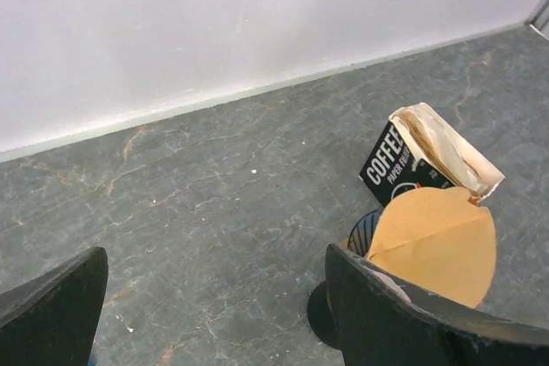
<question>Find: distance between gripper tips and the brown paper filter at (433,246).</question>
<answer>0.199 m</answer>
